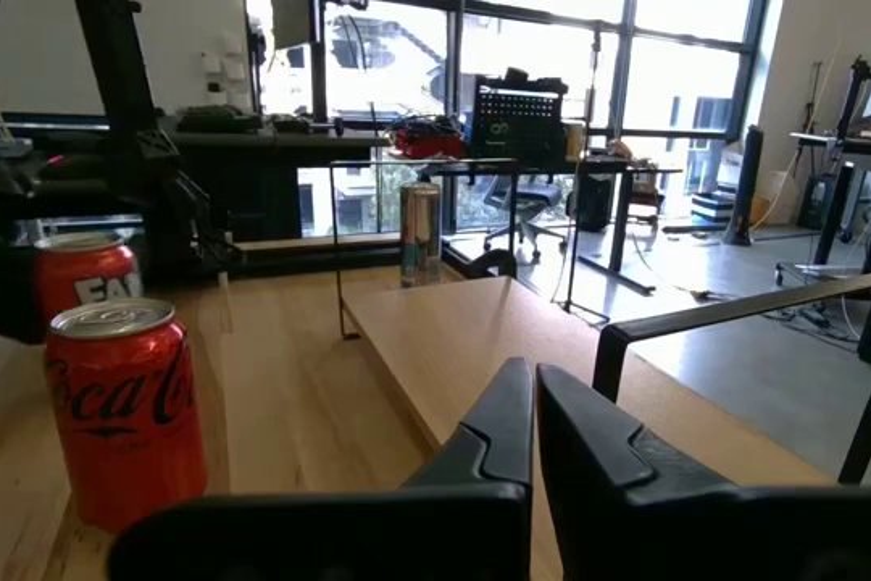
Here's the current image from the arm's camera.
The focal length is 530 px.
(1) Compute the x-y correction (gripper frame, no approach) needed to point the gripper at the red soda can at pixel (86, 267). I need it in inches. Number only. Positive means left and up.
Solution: [12.3, -2.4]
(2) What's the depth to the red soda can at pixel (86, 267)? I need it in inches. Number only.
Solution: 15.0
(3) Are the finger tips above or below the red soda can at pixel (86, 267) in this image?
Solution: below
